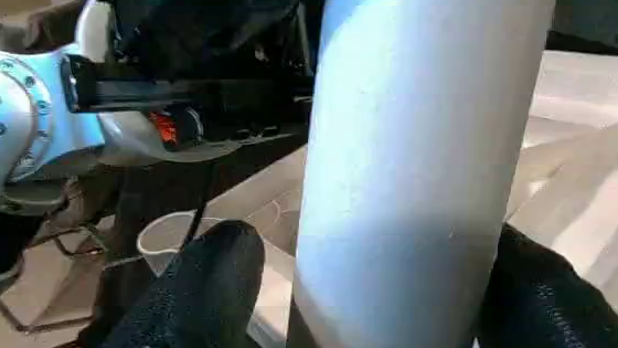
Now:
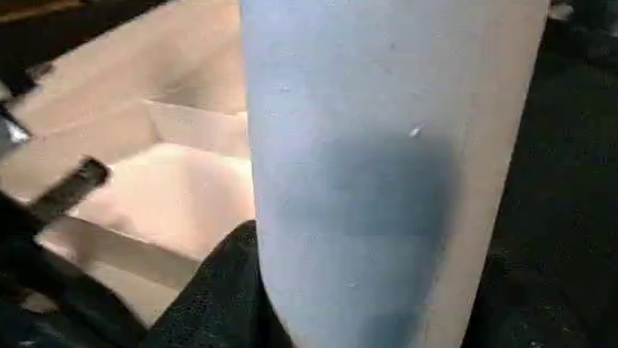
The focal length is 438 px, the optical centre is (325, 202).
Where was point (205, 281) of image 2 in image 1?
on the gripper
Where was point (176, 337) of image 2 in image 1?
on the gripper
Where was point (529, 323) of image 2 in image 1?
on the gripper
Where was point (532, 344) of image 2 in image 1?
on the gripper
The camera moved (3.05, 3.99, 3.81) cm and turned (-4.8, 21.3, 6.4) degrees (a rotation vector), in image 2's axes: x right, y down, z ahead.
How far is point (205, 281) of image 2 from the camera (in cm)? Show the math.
Match in image 1: it moves with the camera, so can't triangulate
Depth by eye ≈ 7.8 cm
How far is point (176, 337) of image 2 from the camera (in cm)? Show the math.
Match in image 1: it moves with the camera, so can't triangulate
Depth by eye ≈ 6.7 cm
